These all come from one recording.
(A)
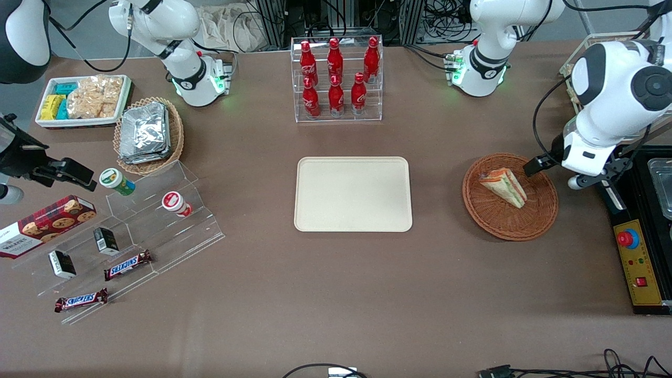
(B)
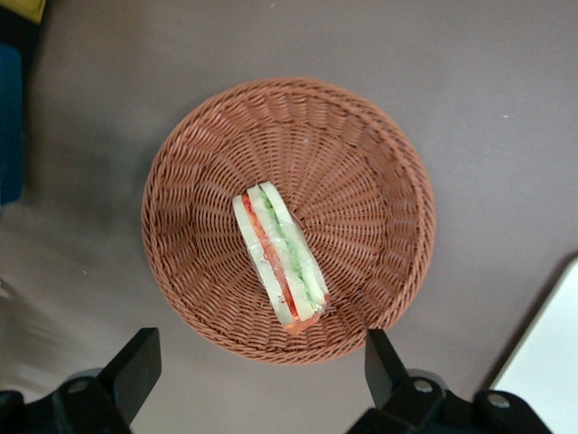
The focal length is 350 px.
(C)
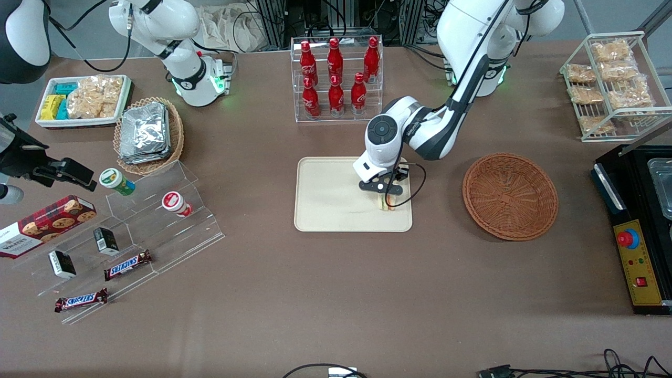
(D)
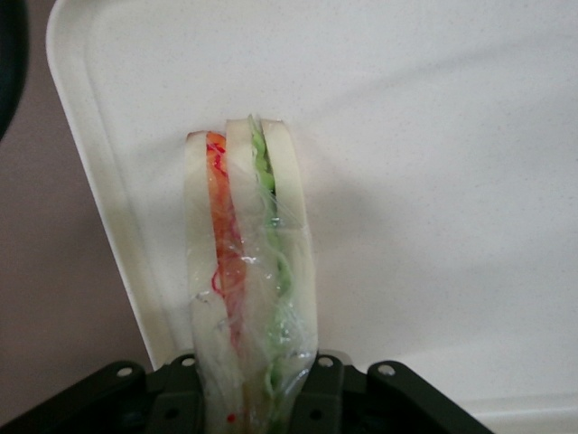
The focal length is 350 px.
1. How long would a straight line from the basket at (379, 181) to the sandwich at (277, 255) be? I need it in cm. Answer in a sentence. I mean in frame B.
I get 14.1 cm.
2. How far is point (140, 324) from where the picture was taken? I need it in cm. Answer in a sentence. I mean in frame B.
It's about 44.4 cm away.
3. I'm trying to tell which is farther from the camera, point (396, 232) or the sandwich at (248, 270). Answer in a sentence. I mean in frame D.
Point (396, 232) is more distant.
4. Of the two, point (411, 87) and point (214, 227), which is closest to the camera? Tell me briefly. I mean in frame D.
Point (214, 227), by the look of it.
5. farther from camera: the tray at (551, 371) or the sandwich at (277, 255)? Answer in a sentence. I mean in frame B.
The tray is more distant.
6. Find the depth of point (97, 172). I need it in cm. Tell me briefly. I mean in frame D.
About 18.0 cm from the camera.
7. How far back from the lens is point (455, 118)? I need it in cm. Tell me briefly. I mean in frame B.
About 36.7 cm from the camera.
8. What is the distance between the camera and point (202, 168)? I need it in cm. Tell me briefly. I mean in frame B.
Depth: 38.8 cm.
